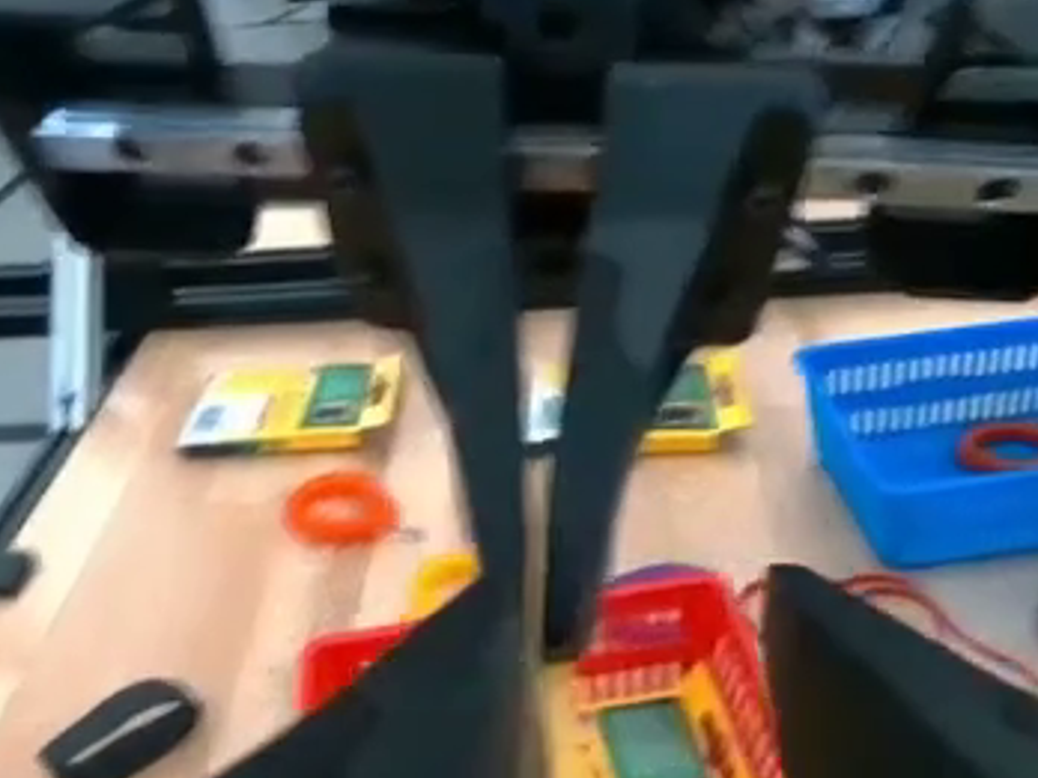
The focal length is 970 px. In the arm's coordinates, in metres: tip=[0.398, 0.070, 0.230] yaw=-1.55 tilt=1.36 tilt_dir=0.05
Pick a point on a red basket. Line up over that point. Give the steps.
Red basket: pixel (672, 627)
Where the gripper would land: below the image
Gap right in the image ≈ 0.018 m
Gap up in the image ≈ 0.181 m
Image right, in the arm's axes = (cos(yaw), sin(yaw)) = (cos(-1.55), sin(-1.55)) = (0.021, -1.000)
Image up, in the arm's axes = (-sin(yaw), cos(yaw)) = (1.000, 0.021)
Move = gap right × image right + gap up × image up = 0.018 × (0.021, -1.000) + 0.181 × (1.000, 0.021) = (0.181, -0.014) m
New position = tip + move = (0.398, 0.070) + (0.181, -0.014) = (0.579, 0.056) m
Length of the move = √(0.181² + (-0.014)²) = 0.182 m
Already lined up (within 0.02 m)? 0.182 ≥ 0.02, so no
